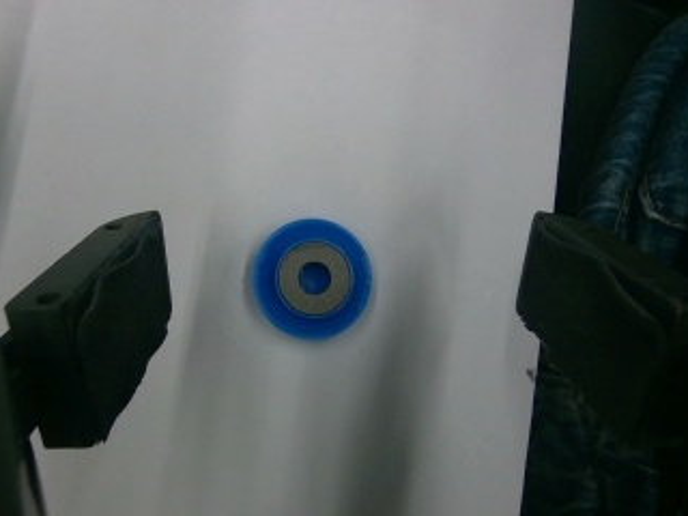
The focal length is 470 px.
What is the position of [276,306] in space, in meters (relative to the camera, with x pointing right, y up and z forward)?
(-0.017, -0.012, 0.114)

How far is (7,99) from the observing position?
0.360ft

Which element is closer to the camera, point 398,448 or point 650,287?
point 650,287

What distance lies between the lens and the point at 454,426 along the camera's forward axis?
127 millimetres

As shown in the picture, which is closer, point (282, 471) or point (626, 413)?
point (626, 413)

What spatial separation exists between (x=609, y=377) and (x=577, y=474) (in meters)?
0.084

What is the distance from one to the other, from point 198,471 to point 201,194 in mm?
69

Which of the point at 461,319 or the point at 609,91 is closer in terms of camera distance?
the point at 461,319

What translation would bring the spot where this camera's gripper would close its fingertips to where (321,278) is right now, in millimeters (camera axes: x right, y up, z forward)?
(-4, -10, 10)

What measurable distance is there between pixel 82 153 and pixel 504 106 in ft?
0.378

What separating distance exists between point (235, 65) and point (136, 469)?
0.106m

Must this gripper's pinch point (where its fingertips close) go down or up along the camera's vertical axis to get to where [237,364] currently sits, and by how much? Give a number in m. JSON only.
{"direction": "down", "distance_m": 0.032}

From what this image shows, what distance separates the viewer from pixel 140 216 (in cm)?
8.6

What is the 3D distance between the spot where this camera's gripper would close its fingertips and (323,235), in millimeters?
9

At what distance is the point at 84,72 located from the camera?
0.373 ft

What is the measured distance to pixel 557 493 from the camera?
0.140 metres

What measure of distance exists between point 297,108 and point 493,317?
78mm

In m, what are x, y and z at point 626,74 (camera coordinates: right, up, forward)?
(0.141, 0.092, 0.241)

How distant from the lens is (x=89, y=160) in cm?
11.3

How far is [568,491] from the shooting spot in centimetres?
14.0

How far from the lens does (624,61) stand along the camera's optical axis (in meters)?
0.245

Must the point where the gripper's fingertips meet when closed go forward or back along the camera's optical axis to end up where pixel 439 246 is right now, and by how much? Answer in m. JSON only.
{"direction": "forward", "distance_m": 0.022}

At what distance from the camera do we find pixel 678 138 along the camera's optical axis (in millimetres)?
190

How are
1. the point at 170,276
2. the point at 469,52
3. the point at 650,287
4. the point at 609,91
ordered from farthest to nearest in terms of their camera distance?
the point at 609,91 → the point at 469,52 → the point at 170,276 → the point at 650,287

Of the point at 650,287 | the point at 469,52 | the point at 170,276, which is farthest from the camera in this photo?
the point at 469,52

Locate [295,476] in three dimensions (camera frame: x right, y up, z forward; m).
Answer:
(-0.012, -0.055, 0.118)

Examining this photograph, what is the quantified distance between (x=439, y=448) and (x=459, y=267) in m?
0.049
